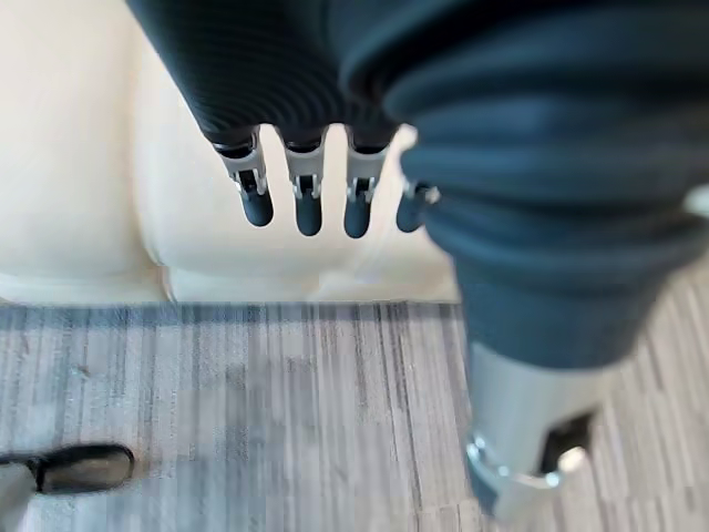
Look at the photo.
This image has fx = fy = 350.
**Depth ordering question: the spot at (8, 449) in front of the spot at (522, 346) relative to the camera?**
nope

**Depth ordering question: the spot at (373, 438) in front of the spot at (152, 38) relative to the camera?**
nope

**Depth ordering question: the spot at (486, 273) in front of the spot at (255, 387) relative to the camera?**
yep

